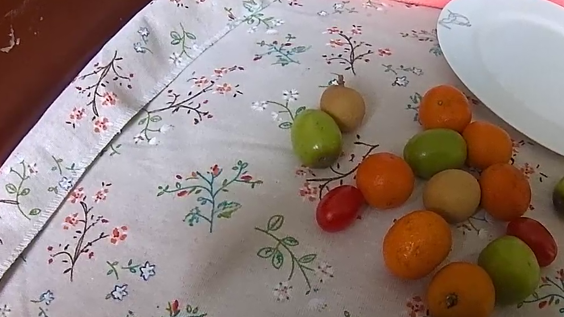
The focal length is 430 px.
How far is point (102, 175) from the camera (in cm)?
25.1
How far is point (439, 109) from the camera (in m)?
0.225
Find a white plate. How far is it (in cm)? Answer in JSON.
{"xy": [534, 61], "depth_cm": 27.2}
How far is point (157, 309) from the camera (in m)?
0.201
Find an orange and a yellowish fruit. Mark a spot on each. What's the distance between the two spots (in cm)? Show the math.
Orange: at (417, 240), depth ≈ 18.2 cm
Yellowish fruit: at (452, 191), depth ≈ 20.0 cm
Difference in the image plane ≈ 3.5 cm
Depth difference = 20.0 − 18.2 = 1.8 cm
Total distance = √(difference in the image plane² + depth difference²) = √(3.5² + 1.8²) = 3.9 cm
